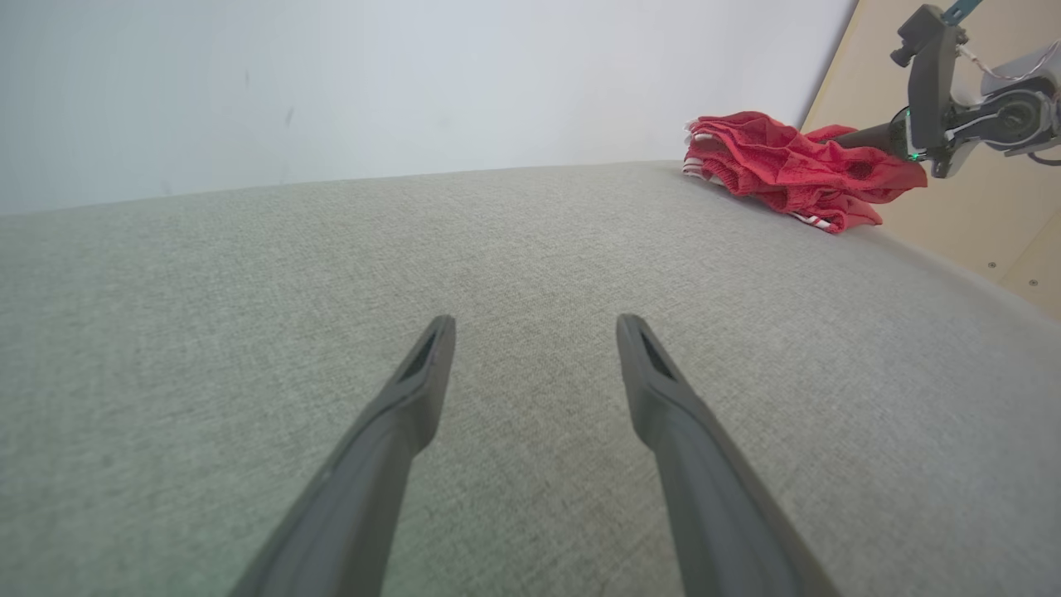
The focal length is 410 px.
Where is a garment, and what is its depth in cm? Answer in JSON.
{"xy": [787, 169], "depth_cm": 31.8}
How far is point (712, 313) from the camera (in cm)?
17.6
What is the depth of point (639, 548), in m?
0.09
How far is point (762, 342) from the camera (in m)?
0.17
